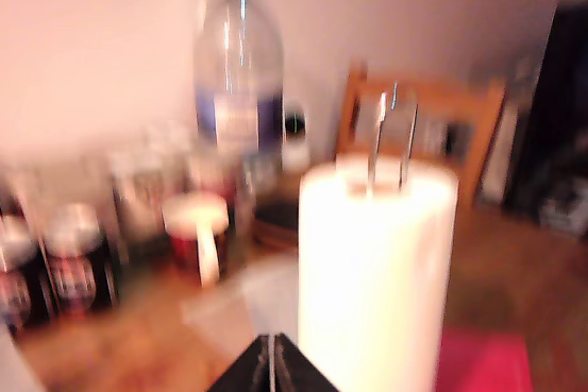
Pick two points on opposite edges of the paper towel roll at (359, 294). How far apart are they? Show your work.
Real size ≈ 9.9 cm
Endpoints: (300, 288), (443, 304)
Apparent size = sqrt((443 - 300)^2 + (304 - 288)^2) = 144 px
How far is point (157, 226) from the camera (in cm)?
64.5
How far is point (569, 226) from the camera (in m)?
1.477
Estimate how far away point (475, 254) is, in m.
0.673
